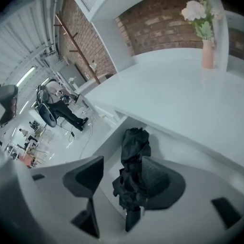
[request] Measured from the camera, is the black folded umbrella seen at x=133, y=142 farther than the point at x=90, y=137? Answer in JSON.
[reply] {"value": false}
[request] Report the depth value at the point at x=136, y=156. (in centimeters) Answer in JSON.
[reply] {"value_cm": 16.0}
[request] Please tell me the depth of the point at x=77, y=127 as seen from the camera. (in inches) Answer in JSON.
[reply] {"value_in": 60.1}
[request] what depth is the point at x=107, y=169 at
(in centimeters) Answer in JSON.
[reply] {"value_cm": 21.4}
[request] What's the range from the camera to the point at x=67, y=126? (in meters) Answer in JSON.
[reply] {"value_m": 2.102}
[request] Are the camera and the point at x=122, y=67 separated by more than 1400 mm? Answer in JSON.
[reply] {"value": false}
